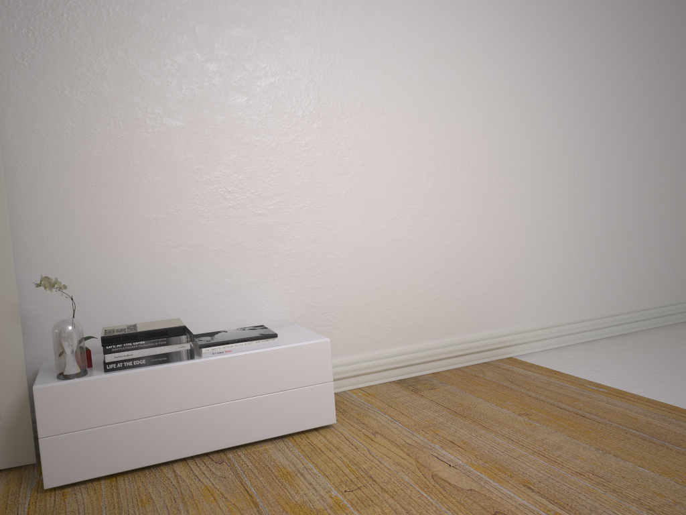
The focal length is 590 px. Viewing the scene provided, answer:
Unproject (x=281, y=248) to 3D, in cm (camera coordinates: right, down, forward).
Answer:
(-45, -5, 315)

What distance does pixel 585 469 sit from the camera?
7.11 feet

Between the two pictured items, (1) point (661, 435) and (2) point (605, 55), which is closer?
(1) point (661, 435)

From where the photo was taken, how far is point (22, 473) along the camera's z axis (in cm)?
248

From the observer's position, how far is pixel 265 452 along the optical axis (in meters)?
2.52

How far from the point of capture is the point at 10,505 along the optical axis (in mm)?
2192

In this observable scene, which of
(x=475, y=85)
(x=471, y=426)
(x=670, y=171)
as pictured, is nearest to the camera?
(x=471, y=426)

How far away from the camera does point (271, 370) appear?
2612mm

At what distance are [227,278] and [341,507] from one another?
1.41 m

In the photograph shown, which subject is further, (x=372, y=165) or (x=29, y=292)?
(x=372, y=165)

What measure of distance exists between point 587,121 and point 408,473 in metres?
2.83

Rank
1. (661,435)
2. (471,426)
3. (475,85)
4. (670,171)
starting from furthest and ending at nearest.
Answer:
(670,171), (475,85), (471,426), (661,435)

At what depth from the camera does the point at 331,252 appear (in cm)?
327

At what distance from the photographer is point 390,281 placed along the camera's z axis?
11.3 ft

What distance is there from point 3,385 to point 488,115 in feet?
9.61

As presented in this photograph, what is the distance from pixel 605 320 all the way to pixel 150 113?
10.4ft

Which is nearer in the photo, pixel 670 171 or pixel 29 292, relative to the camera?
pixel 29 292

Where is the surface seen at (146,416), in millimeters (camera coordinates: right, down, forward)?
(-890, 638, 2399)

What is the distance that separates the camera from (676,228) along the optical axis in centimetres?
443

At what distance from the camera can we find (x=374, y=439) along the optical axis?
259 centimetres

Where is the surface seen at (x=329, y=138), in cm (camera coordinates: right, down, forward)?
(-20, -65, 324)

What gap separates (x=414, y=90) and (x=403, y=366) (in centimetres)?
160

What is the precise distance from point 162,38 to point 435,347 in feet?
7.32
